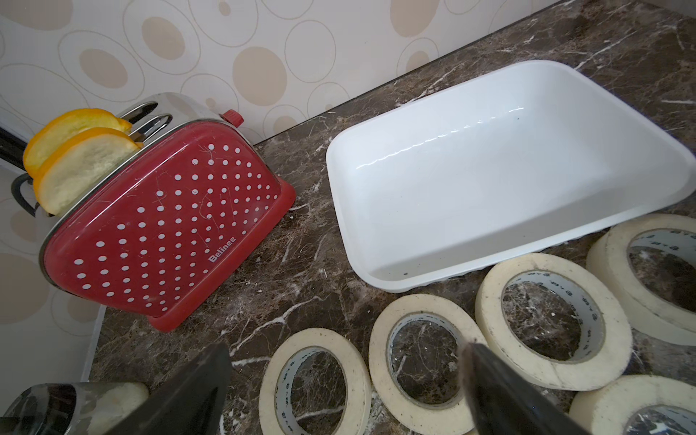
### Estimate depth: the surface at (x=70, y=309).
Approx. 43.6 centimetres

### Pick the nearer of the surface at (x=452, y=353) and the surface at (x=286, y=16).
The surface at (x=452, y=353)

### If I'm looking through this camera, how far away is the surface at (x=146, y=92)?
Approx. 45.2 centimetres

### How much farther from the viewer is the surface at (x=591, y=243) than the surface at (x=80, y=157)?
Approx. 4.8 centimetres

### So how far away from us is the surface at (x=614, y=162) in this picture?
Approx. 29.5 centimetres

